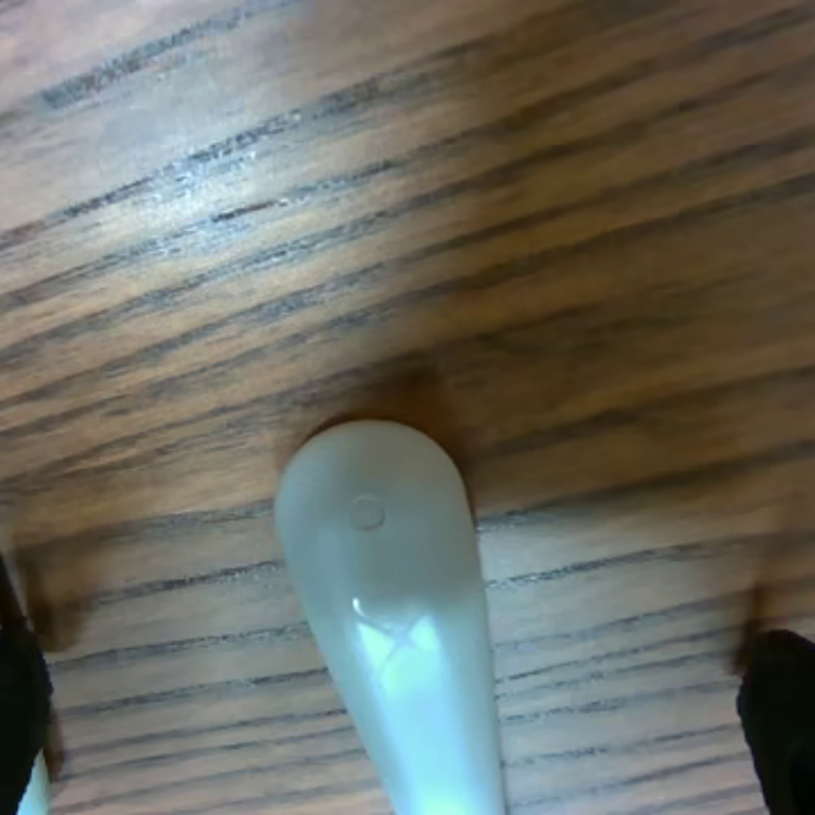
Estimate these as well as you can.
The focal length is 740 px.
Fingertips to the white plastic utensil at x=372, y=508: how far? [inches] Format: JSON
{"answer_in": 1.1}
